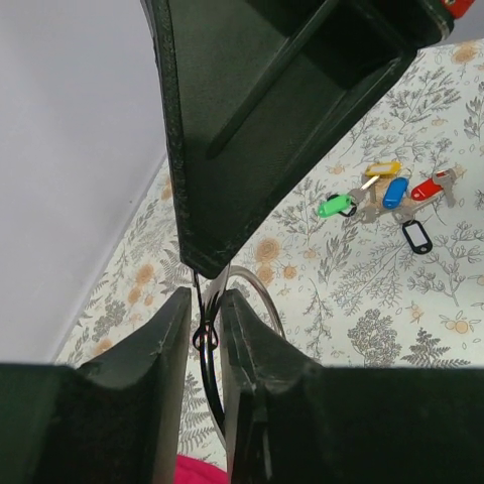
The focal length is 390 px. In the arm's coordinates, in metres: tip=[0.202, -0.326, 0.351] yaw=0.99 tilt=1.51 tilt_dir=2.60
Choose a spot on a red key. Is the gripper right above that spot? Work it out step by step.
Red key: at (428, 189)
Spot straight below the gripper: (383, 438)
Offset right in the picture ≈ 0.123 m
Offset up in the picture ≈ 0.268 m
Picture right, in the arm's axes = (cos(yaw), sin(yaw)) = (cos(0.99), sin(0.99)) = (0.549, 0.836)
Picture up, in the arm's axes = (-sin(yaw), cos(yaw)) = (-0.836, 0.549)
Move = offset right × picture right + offset up × picture up = 0.123 × (0.549, 0.836) + 0.268 × (-0.836, 0.549) = (-0.157, 0.250) m
Target = tip + move = (0.202, -0.326) + (-0.157, 0.250) = (0.045, -0.076) m
Length of the move = √((-0.157)² + 0.250²) = 0.295 m
Lined up (within 0.02 m)? 0.295 ≥ 0.02, so no
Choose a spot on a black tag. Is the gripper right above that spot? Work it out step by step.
Black tag: at (418, 241)
Spot straight below the gripper: (383, 438)
Offset right in the picture ≈ 0.092 m
Offset up in the picture ≈ 0.200 m
Picture right, in the arm's axes = (cos(yaw), sin(yaw)) = (cos(0.99), sin(0.99)) = (0.549, 0.836)
Picture up, in the arm's axes = (-sin(yaw), cos(yaw)) = (-0.836, 0.549)
Move = offset right × picture right + offset up × picture up = 0.092 × (0.549, 0.836) + 0.200 × (-0.836, 0.549) = (-0.117, 0.187) m
Target = tip + move = (0.202, -0.326) + (-0.117, 0.187) = (0.085, -0.139) m
Length of the move = √((-0.117)² + 0.187²) = 0.221 m
Lined up (within 0.02 m)? 0.221 ≥ 0.02, so no
